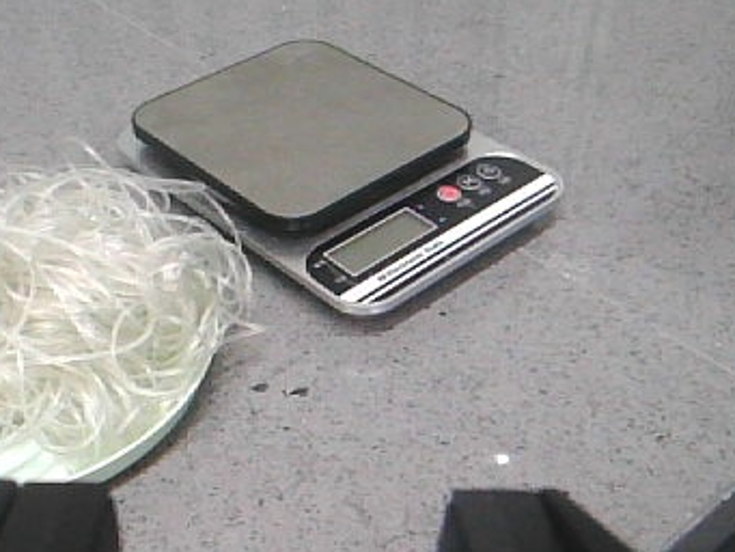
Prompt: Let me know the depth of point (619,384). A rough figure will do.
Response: 18 in

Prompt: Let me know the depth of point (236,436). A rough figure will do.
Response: 17 in

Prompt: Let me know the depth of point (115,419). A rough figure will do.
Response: 16 in

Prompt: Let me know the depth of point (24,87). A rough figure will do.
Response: 26 in

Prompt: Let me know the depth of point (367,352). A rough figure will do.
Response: 18 in

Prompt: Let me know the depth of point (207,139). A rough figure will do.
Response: 21 in

